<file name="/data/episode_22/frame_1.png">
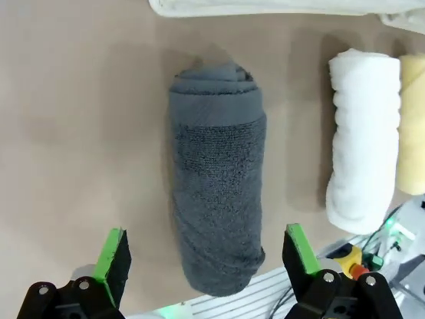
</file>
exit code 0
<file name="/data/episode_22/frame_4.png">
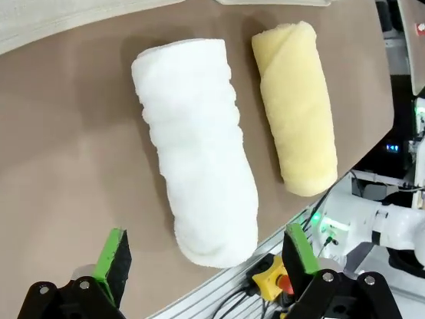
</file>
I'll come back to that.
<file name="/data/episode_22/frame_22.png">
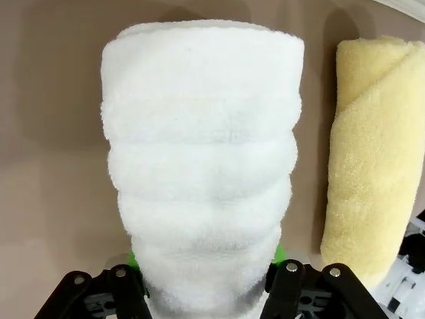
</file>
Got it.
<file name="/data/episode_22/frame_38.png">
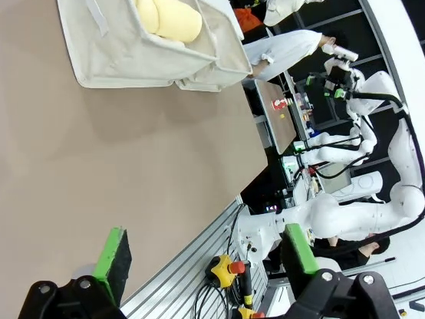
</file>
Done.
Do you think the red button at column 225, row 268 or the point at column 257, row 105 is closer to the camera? The red button at column 225, row 268.
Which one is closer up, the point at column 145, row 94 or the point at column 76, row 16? The point at column 76, row 16.
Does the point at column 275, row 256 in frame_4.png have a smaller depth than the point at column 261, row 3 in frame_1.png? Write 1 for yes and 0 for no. 0
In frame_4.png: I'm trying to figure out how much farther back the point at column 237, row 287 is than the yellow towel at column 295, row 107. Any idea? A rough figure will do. 11 in.
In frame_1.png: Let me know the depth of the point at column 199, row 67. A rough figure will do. 10 in.
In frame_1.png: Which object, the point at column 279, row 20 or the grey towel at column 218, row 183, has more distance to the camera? The point at column 279, row 20.
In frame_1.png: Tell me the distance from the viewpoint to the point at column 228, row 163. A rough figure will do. 8 in.
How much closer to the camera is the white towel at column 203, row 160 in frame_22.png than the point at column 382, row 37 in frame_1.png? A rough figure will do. 9 in.
